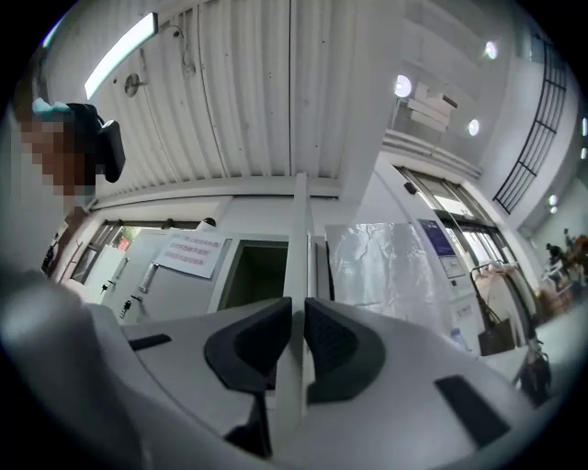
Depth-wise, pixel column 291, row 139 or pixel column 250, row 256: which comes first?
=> pixel column 250, row 256
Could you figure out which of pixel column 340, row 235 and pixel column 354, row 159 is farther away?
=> pixel column 354, row 159
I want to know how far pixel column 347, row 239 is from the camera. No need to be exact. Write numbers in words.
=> five hundred twenty-six millimetres
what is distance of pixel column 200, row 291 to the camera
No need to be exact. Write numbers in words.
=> three hundred thirty-one millimetres
